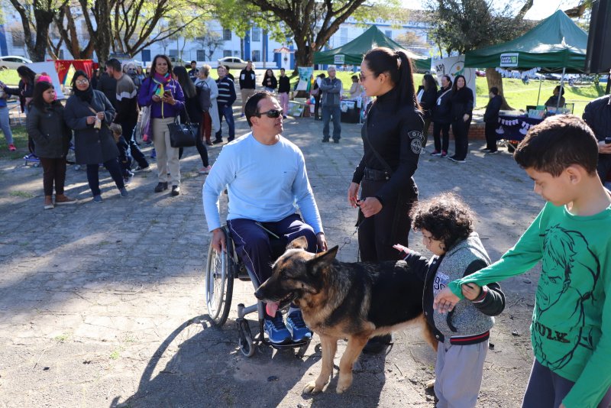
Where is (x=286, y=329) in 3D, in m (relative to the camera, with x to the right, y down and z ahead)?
(-0.14, 0.92, 3.40)

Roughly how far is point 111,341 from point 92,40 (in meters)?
23.3

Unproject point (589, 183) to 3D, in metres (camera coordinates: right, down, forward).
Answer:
(1.00, -0.07, 1.62)

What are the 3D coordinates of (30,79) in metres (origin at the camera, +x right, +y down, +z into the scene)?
(-5.56, -2.51, 9.36)

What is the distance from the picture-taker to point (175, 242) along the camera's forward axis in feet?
18.9

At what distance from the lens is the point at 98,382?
3.16 meters

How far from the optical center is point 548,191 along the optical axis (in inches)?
65.1

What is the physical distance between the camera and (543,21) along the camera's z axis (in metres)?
12.8

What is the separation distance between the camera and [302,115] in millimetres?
18578

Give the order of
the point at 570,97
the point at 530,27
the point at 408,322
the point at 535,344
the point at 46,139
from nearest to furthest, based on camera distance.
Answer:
1. the point at 535,344
2. the point at 408,322
3. the point at 46,139
4. the point at 530,27
5. the point at 570,97

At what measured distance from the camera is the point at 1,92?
10.5 m

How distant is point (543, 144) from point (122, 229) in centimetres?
560

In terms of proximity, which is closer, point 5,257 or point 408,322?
point 408,322

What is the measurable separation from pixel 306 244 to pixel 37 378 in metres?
2.06

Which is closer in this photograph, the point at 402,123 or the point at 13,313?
the point at 402,123

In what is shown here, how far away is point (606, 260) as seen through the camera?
157 cm

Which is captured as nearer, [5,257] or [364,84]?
[364,84]

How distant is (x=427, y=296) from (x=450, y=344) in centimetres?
28

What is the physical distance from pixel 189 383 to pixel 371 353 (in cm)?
137

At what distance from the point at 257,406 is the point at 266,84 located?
14780mm

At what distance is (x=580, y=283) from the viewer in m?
1.65

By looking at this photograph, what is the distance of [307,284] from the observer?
2785 millimetres

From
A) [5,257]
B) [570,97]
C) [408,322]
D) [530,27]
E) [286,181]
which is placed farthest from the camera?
[570,97]
